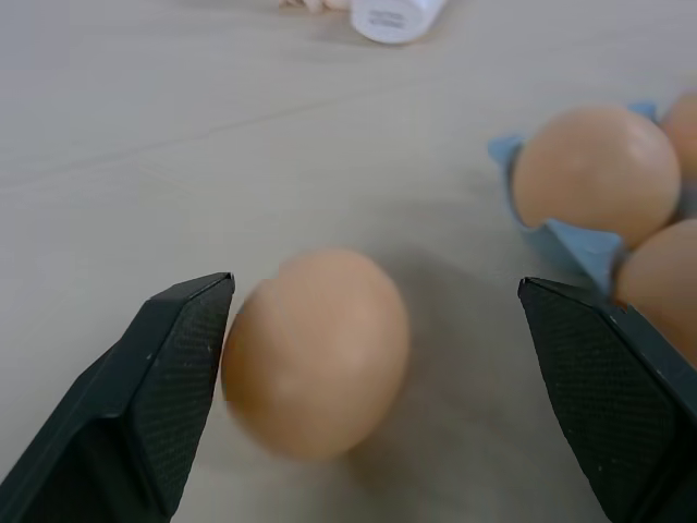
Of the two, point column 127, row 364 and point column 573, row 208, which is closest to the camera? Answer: point column 127, row 364
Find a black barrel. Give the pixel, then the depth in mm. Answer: not in this picture
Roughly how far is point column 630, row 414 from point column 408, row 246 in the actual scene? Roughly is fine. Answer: about 84 millimetres
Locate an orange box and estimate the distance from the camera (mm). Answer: no orange box visible
